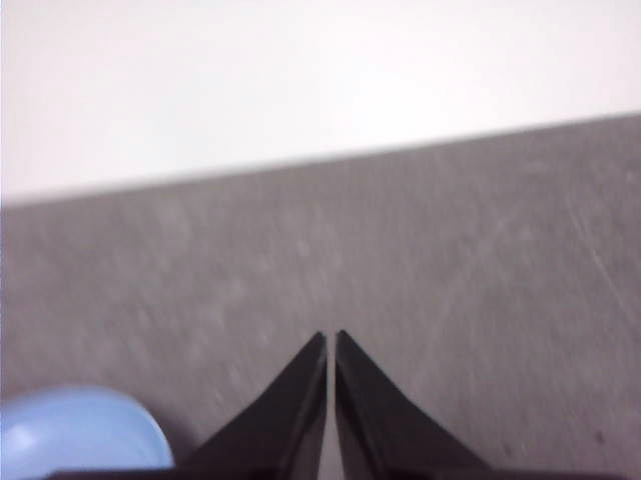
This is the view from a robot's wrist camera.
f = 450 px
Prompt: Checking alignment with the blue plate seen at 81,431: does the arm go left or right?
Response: left

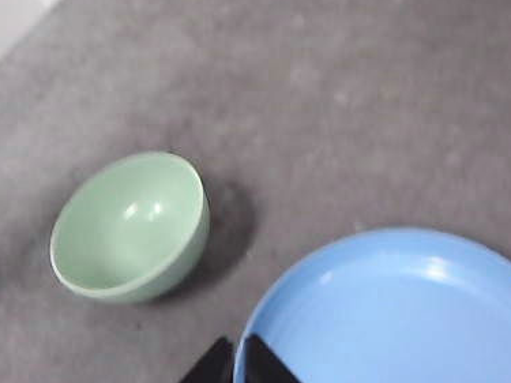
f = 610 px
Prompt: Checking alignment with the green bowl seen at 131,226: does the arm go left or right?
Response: left

